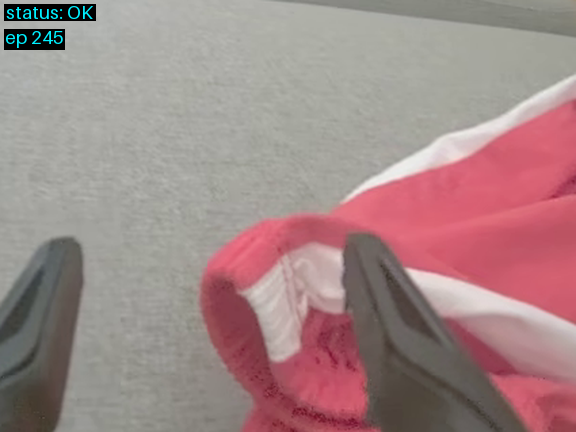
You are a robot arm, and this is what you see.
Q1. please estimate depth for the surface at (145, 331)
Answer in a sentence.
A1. The surface at (145, 331) has a depth from the camera of 19.3cm.

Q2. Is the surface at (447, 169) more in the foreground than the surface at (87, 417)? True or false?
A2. False

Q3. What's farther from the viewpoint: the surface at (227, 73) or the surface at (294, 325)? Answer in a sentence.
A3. Of the pair the surface at (227, 73) and the surface at (294, 325), the one farther out is the surface at (227, 73).

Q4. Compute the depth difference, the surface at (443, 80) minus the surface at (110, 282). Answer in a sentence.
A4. The range offset of the surface at (443, 80) beyond the surface at (110, 282) is 15.6cm.

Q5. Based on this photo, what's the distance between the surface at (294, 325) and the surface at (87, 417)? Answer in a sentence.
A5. In the real scene, the surface at (294, 325) and the surface at (87, 417) are separated by 6.3cm, point to point.

